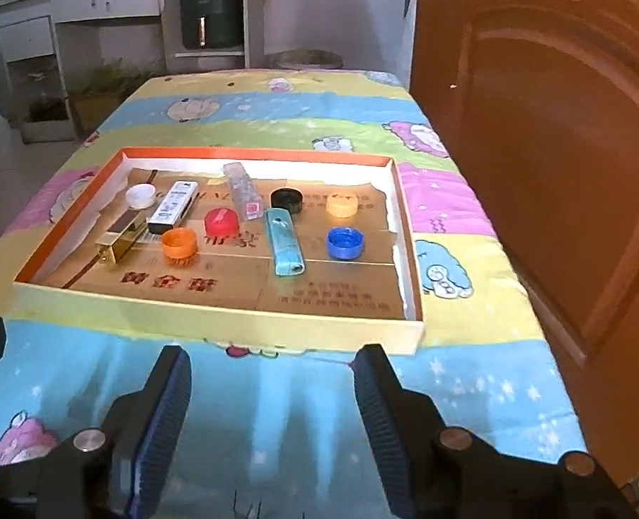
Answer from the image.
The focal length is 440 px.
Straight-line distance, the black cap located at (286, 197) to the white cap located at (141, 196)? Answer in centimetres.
14.5 cm.
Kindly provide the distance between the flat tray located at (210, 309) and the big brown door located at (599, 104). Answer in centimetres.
52.7 cm.
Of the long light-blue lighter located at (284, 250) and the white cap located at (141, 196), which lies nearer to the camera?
The long light-blue lighter.
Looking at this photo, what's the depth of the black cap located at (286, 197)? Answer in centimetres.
40.5 cm.
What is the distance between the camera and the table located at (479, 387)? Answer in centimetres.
27.0 cm.
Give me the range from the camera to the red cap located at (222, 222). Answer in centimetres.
37.0 cm.
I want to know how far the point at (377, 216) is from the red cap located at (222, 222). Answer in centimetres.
14.3 cm.
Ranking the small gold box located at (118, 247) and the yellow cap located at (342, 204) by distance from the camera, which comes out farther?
The yellow cap.
